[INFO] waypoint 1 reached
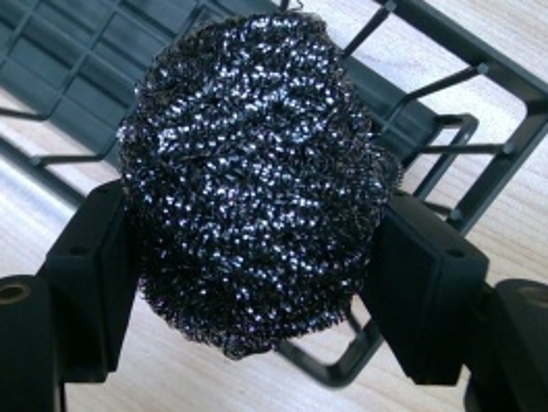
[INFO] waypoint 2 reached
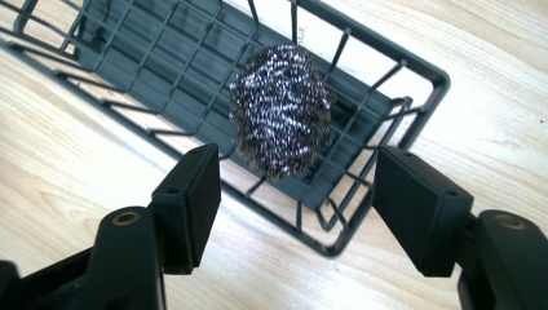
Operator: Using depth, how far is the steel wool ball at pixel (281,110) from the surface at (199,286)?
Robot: Around 17.7 centimeters.
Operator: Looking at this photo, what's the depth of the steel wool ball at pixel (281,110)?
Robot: Around 13.3 centimeters.
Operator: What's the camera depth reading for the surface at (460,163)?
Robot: Around 21.1 centimeters.
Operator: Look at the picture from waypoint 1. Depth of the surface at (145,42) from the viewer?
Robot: Around 17.8 centimeters.
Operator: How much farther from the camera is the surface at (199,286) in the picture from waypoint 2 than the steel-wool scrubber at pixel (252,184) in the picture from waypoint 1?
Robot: 16.5 centimeters.
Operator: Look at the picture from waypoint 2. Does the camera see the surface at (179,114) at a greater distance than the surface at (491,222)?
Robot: Yep.
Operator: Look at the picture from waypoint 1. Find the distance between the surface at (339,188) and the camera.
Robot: Around 7.2 centimeters.
